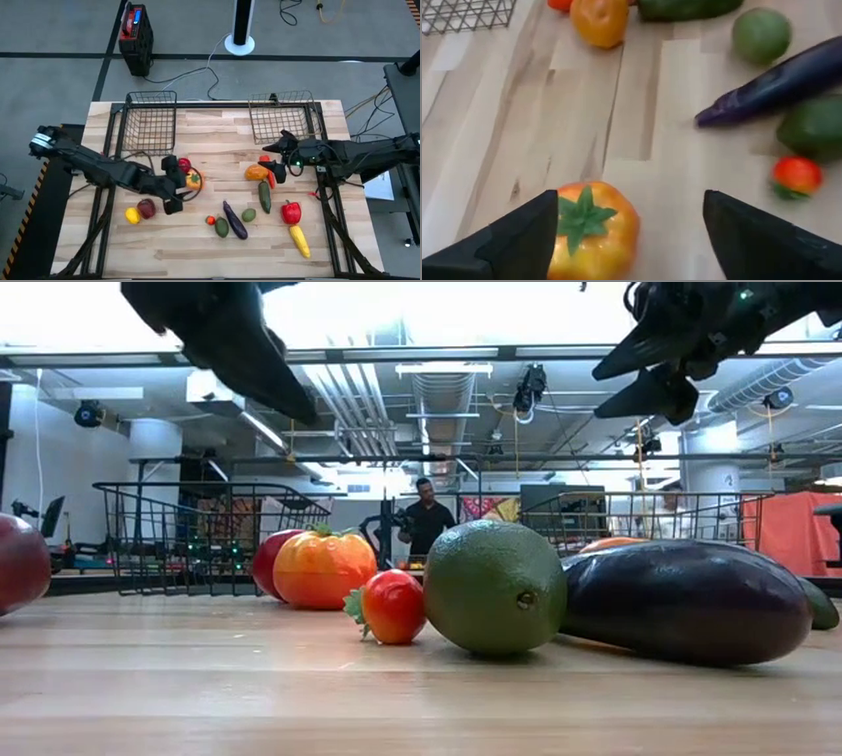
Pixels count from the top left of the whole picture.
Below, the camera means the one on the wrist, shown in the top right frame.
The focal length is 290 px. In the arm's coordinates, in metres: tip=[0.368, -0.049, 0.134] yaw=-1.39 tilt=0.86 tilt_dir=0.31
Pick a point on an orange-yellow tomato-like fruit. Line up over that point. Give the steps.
Orange-yellow tomato-like fruit: at (585, 233)
Spot straight below the gripper: (645, 258)
Error right in the image ≈ -0.036 m
Error up in the image ≈ 0.007 m
Image right, in the arm's axes = (cos(yaw), sin(yaw)) = (cos(-1.39), sin(-1.39)) = (0.180, -0.984)
Image up, in the arm's axes = (-sin(yaw), cos(yaw)) = (0.984, 0.180)
Move = error right × image right + error up × image up = -0.036 × (0.180, -0.984) + 0.007 × (0.984, 0.180) = (0.000, 0.037) m
Goal = tip + move = (0.368, -0.049) + (0.000, 0.037) = (0.368, -0.012) m
Length of the move = √(0.000² + 0.037²) = 0.037 m
Lined up before the move (within 0.02 m)? 0.037 ≥ 0.02, so no
